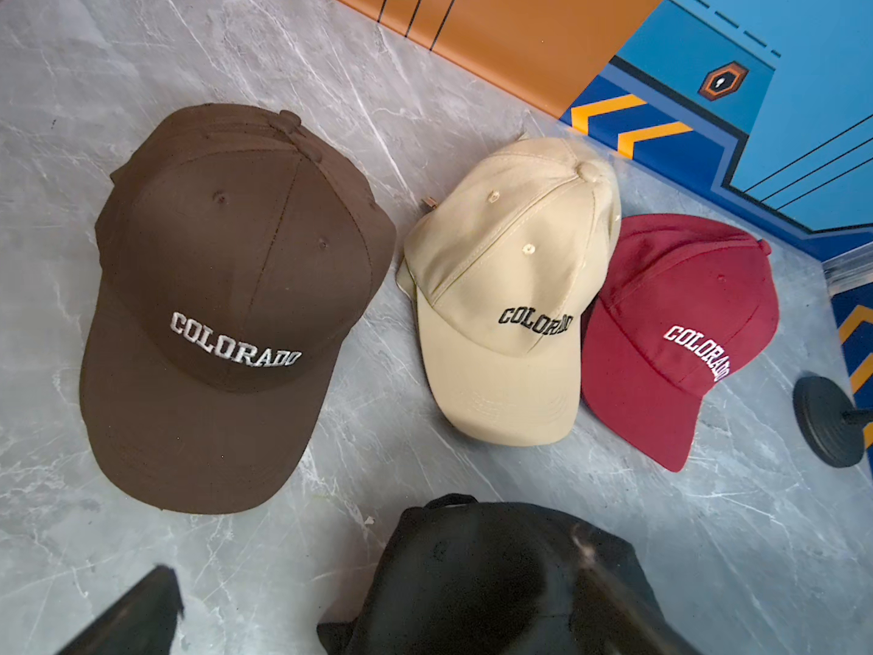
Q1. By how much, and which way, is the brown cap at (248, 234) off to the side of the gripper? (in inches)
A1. Left: 2.7 inches.

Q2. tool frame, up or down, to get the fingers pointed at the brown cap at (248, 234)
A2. Up.

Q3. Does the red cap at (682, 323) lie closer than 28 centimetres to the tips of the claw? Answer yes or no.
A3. No.

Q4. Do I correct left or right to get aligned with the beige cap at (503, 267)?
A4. Right.

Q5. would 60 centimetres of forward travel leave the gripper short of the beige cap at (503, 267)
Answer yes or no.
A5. No.

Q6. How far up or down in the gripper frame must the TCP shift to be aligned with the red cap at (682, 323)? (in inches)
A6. Down: 2.5 inches.

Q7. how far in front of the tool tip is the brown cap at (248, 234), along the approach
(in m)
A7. About 0.157 metres.

